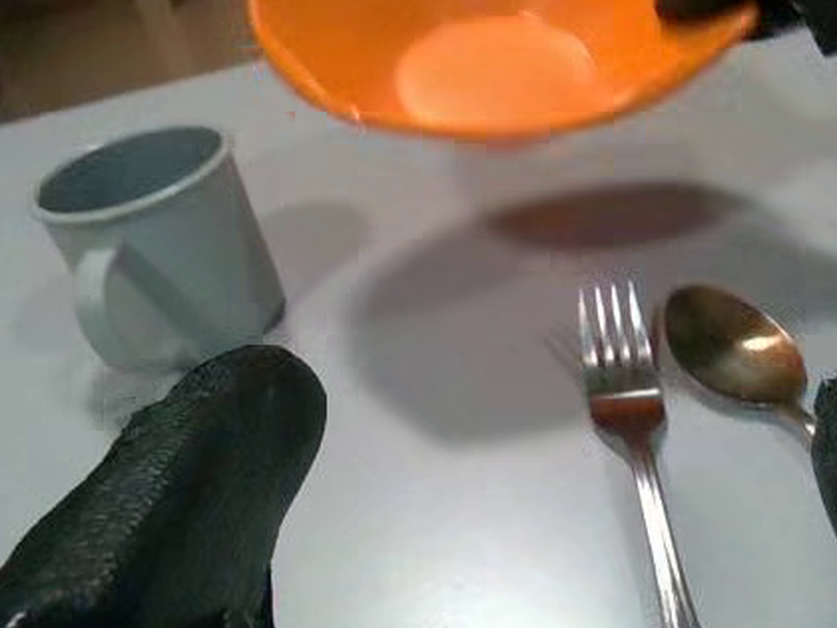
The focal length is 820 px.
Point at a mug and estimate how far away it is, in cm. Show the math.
Position in the image: (148, 216)
Endpoints: (74, 280), (253, 217)
Size in the image = √((253 - 74)² + (280 - 217)²) = 190 px
Real size ≈ 7.4 cm
Distance = focal length · real size / size in the image = 820 · 7.4 / 190 = 31.9 cm
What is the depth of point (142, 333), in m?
0.314
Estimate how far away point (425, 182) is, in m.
0.438
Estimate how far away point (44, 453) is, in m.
0.315
